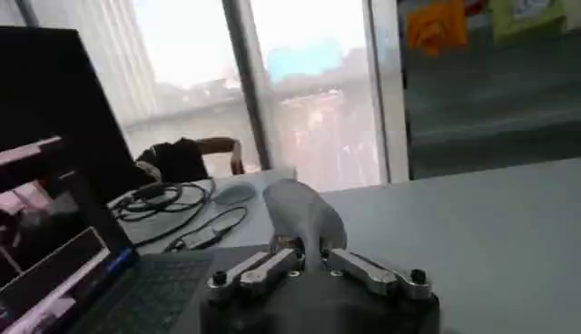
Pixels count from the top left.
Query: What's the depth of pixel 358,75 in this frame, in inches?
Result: Maybe 63.5 inches.
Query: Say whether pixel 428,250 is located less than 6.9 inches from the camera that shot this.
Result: Nope.
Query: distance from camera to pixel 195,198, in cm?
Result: The camera is 75.2 centimetres from pixel 195,198.
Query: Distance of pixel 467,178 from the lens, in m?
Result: Somewhere near 0.571 metres.
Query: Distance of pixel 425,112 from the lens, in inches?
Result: It's 54.2 inches away.
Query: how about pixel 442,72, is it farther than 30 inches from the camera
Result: Yep.
